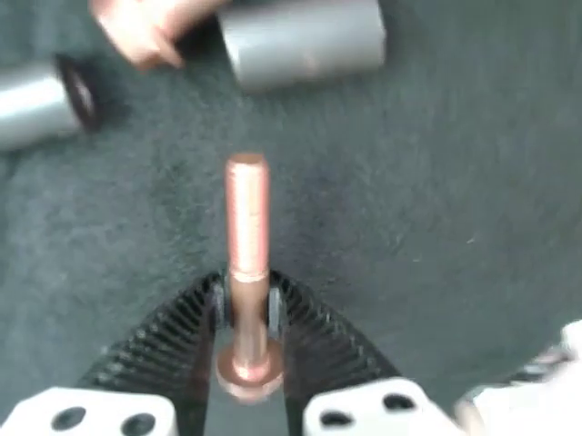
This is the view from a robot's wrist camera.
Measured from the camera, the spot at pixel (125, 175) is 0.11 meters away.
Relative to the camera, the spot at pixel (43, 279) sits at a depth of 0.12 meters.
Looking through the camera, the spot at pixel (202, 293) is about 0.11 meters away.
